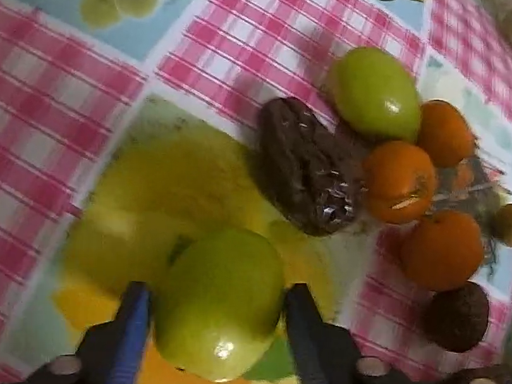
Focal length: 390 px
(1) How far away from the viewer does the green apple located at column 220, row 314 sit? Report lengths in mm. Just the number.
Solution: 102
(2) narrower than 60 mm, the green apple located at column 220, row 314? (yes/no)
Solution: Yes.
